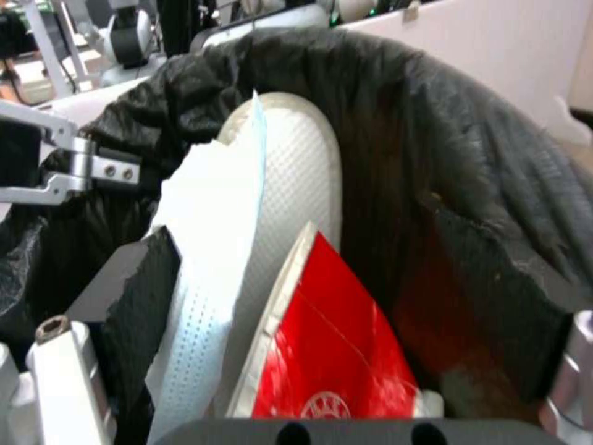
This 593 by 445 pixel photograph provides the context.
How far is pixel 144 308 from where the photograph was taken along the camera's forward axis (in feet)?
0.292

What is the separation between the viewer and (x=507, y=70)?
3.008ft

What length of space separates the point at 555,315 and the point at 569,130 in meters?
1.390

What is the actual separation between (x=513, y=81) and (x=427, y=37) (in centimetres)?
43.7

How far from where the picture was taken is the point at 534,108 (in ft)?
3.482

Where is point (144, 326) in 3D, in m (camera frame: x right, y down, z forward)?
(-0.045, 0.023, 0.089)

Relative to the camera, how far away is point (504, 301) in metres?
0.089

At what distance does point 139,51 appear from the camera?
1.657 meters

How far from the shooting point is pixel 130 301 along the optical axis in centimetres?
8.2

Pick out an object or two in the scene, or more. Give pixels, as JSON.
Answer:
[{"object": "red-white carton", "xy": [334, 334]}, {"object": "white slipper", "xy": [296, 180]}]

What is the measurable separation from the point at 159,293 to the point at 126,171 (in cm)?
14.0

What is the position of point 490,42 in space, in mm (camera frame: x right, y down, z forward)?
(546, -381, 842)

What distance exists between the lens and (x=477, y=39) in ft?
2.667

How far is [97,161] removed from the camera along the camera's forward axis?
0.199 metres
